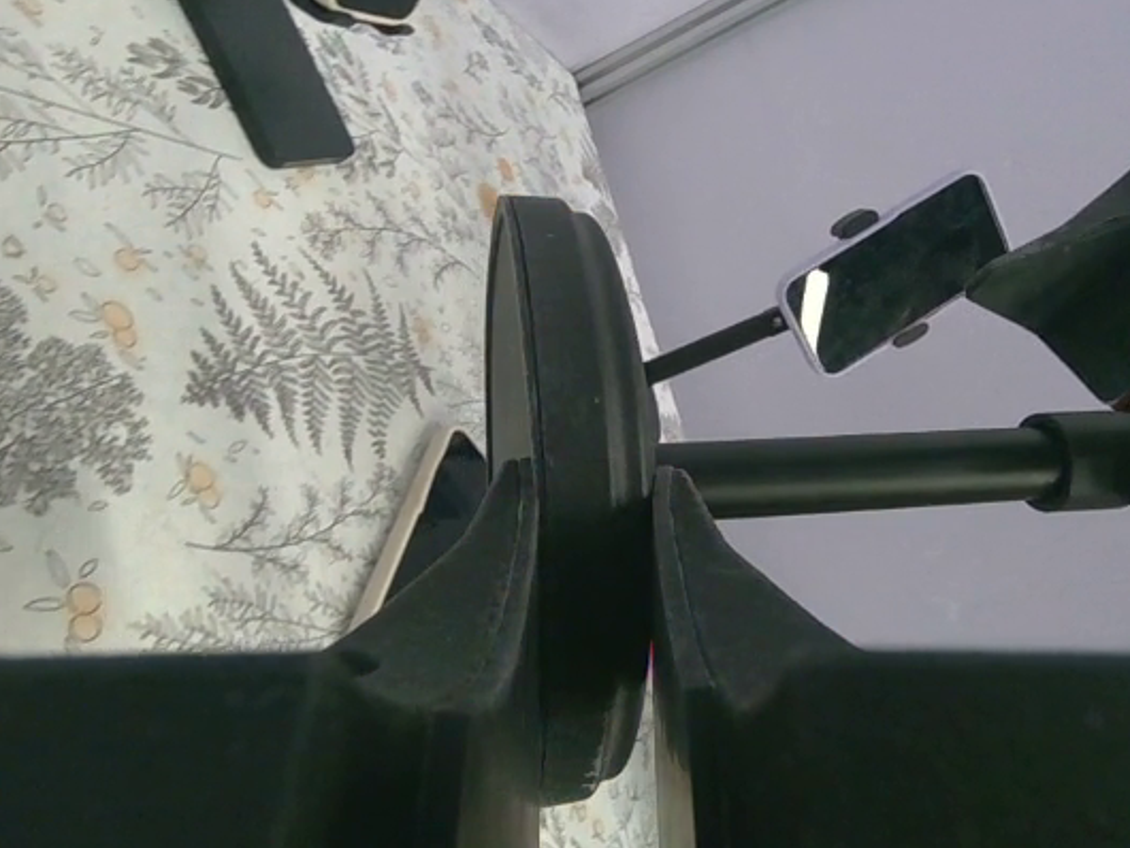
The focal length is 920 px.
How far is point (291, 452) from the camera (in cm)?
35.4
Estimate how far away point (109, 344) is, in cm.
29.5
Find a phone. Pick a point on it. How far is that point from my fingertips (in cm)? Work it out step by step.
Where the fingertips would meet: at (607, 487), depth ≈ 14.9 cm
Phone: at (877, 286), depth ≈ 57.3 cm
Forward = object depth − fingertip depth = 57.3 − 14.9 = 42.4 cm
Right of the fingertips ≈ 16.3 cm
Down from the fingertips ≈ -7.2 cm
Distance = √(forward² + right² + down²) = √(42.4² + 16.3² + (-7.2)²) = 46.0 cm
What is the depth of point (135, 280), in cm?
31.5
